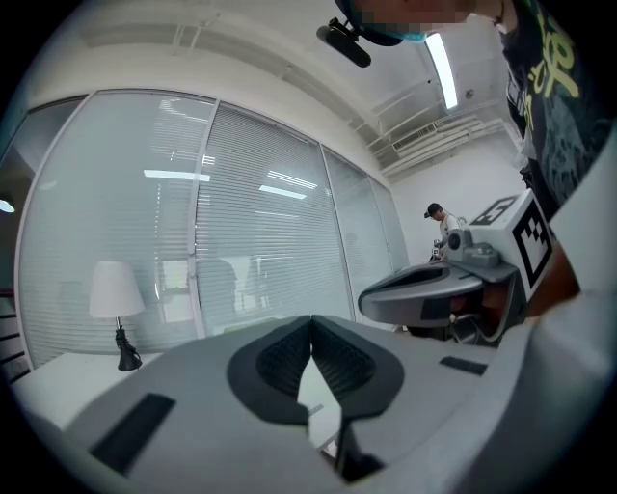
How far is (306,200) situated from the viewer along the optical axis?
0.959 meters

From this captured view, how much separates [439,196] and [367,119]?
1892 millimetres

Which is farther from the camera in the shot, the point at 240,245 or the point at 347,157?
the point at 347,157

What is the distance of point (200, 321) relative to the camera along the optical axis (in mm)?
435

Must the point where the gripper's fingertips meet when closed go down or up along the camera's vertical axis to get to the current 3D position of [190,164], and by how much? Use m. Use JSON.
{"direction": "up", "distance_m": 0.429}

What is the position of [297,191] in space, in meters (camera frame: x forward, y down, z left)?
(0.923, -0.351, 0.083)

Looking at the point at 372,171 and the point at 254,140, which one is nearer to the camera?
the point at 254,140

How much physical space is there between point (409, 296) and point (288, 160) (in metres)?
1.080

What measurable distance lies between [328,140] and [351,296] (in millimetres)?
1578

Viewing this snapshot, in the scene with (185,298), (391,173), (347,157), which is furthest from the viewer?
(391,173)

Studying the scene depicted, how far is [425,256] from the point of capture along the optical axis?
2175 millimetres

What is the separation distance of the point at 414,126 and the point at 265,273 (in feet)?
10.870

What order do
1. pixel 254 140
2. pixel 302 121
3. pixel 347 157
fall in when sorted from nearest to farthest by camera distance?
pixel 254 140, pixel 302 121, pixel 347 157

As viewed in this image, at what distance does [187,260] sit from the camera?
0.460m

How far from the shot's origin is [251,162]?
2.416ft

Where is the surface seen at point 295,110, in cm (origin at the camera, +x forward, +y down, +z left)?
(117.3, -137.8, 14.8)

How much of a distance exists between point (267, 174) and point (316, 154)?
62.6cm

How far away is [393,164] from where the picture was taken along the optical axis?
7.501ft

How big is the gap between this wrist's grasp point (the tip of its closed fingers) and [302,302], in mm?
717

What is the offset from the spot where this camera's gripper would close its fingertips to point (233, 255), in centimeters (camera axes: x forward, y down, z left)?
(48.3, -0.8, 34.1)

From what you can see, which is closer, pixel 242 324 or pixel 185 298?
pixel 185 298

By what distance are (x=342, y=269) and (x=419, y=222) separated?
2.295m

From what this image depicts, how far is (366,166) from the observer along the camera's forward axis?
6.432 feet

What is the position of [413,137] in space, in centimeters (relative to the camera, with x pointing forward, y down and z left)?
(199.0, -199.0, -190.9)

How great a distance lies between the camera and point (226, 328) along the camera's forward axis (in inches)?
19.77

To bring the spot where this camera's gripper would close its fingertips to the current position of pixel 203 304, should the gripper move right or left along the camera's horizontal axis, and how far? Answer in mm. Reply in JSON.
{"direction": "left", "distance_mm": 417}

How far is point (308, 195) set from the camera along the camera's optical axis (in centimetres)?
99.0
